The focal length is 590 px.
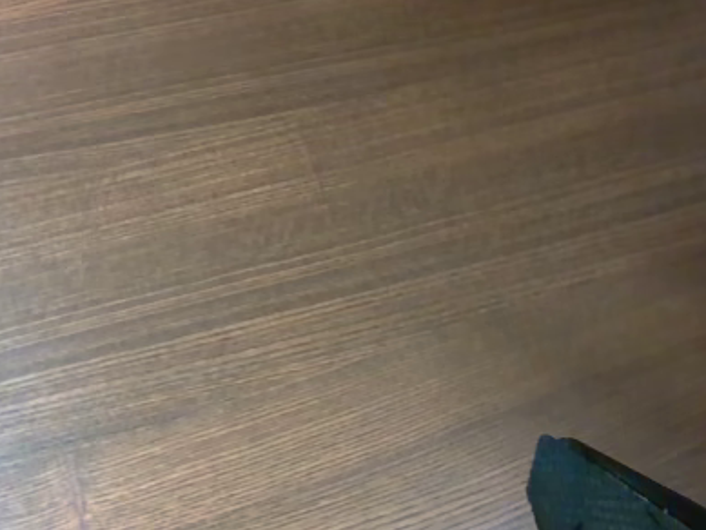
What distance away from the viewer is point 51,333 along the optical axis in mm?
293

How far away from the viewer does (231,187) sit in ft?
1.102

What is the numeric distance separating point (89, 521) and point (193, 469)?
0.181 feet

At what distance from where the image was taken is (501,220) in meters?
0.365

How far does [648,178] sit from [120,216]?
1.059ft

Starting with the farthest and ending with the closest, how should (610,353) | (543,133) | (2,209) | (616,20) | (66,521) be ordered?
1. (616,20)
2. (543,133)
3. (610,353)
4. (2,209)
5. (66,521)

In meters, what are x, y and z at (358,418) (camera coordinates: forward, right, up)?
(0.316, 0.002, -0.080)

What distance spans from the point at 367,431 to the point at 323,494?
3.9 cm

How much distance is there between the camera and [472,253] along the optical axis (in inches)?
13.97

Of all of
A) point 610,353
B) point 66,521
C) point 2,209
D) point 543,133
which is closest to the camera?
point 66,521

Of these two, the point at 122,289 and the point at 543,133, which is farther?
the point at 543,133

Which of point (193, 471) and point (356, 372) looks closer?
point (193, 471)

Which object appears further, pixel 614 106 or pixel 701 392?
pixel 614 106

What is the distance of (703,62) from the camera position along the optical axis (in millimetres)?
429

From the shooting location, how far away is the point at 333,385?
31.8 centimetres

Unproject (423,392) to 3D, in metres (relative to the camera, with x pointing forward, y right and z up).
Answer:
(0.327, 0.036, -0.068)

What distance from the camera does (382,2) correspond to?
39.3 centimetres

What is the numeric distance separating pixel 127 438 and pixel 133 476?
0.061ft

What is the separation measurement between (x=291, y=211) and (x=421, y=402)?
5.00 inches

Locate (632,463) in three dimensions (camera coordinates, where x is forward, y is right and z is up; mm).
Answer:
(339, 146, -105)

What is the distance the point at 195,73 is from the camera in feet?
1.154

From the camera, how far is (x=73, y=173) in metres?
0.319

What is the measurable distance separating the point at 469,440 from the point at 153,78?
10.86 inches
